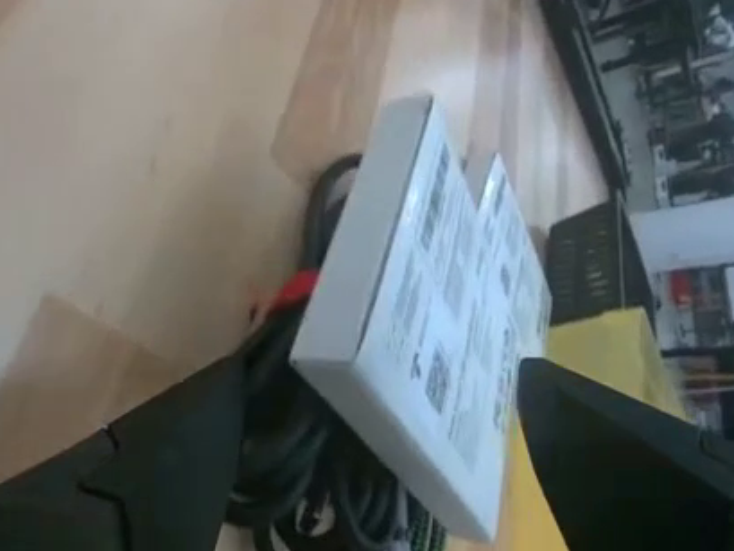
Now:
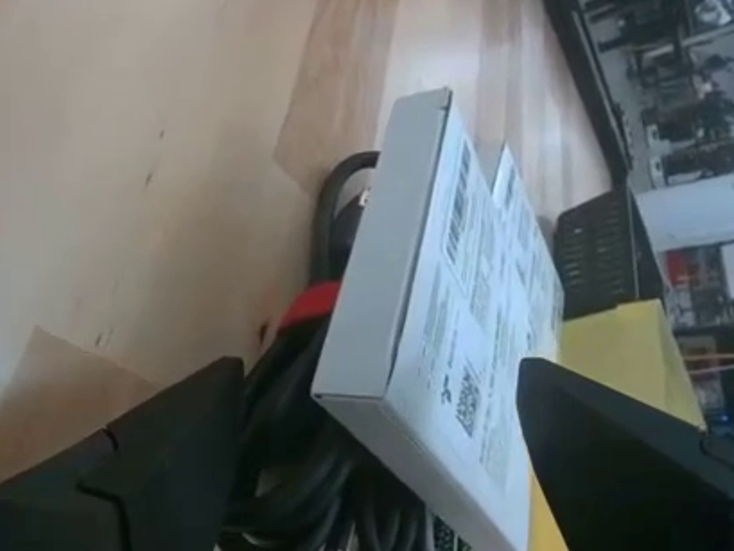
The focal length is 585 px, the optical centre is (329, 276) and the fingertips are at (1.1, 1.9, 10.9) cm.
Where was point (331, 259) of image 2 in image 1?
[318, 248]
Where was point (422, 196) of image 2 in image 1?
[399, 191]
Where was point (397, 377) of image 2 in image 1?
[366, 348]
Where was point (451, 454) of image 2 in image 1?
[419, 427]
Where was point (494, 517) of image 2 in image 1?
[463, 494]
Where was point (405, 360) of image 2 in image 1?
[375, 334]
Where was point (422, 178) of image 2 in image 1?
[400, 175]
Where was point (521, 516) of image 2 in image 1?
[491, 495]
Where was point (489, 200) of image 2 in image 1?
[470, 201]
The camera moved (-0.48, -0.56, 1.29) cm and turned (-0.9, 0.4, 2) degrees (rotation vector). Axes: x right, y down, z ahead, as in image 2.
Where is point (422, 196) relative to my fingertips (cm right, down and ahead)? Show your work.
Same point in image 1: (399, 191)
Lens distortion: small
Without the rotation = (399, 191) rotated by (0.9, -0.4, -2) degrees = (392, 179)
Disparity in x = 392 − 422 = -30 px
Pixels from centre = 392 − 329 = 63 px
Depth = (focal length × move right − pixels from centre × move ahead) / disparity = (585 × (-0.48) − 63 × 1.29) / (-30) = (-280.8 − 81.27) / (-30) = -362.07 / (-30) = 12.1 cm
Right of the camera = (x − centre x) × depth / focal length = (422 − 329) × 12.1 / 585 = 1.9 cm
Down from the camera = (y − centre y) × depth / focal length = (196 − 276) × 12.1 / 585 = -1.7 cm
Offset = (right, down, depth) − fingertips = (1.9, -1.7, 12.1) − (1.1, 1.9, 10.9) = (0.8, -3.6, 1.2) cm
Between the fingers? no
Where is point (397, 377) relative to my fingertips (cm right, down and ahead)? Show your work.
Same point in image 1: (366, 348)
Lens distortion: small
Without the rotation = (366, 348) rotated by (0.9, -0.4, -2) degrees = (364, 337)
Disparity in y = 337 − 377 = -40 px
Pixels from centre = 337 − 276 = 61 px
Depth = (focal length × move down − pixels from centre × move ahead) / disparity = (585 × (-0.56) − 61 × 1.29) / (-40) = (-327.6 − 78.69) / (-40) = -406.29 / (-40) = 10.2 cm
Right of the camera = (x − centre x) × depth / focal length = (397 − 329) × 10.2 / 585 = 1.2 cm
Down from the camera = (y − centre y) × depth / focal length = (377 − 276) × 10.2 / 585 = 1.8 cm
Offset = (right, down, depth) − fingertips = (1.2, 1.8, 10.2) − (1.1, 1.9, 10.9) = (0.1, -0.1, -0.7) cm
Between the fingers? yes
